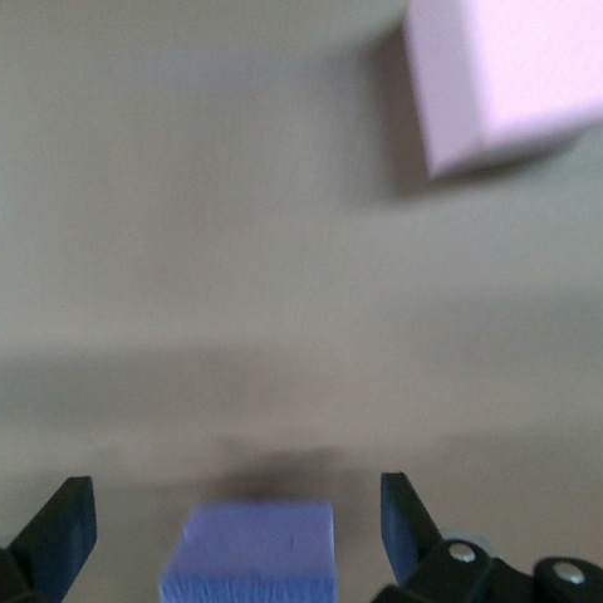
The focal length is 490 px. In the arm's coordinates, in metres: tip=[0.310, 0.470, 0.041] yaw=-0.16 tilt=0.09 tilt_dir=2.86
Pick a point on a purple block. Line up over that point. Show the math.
Purple block: pixel (250, 553)
Spot straight below the gripper: (255, 431)
Error right in the picture ≈ 0.004 m
Error up in the picture ≈ -0.025 m
Picture right, in the arm's axes = (cos(yaw), sin(yaw)) = (cos(-0.16), sin(-0.16)) = (0.987, -0.159)
Picture up, in the arm's axes = (-sin(yaw), cos(yaw)) = (0.159, 0.987)
Move = error right × picture right + error up × picture up = 0.004 × (0.987, -0.159) + (-0.025) × (0.159, 0.987) = (0.000, -0.025) m
Target = tip + move = (0.310, 0.470) + (0.000, -0.025) = (0.310, 0.445) m
Distance to move = √(0.000² + (-0.025)²) = 0.025 m
Already lined up (within 0.02 m)? 0.025 ≥ 0.02, so no
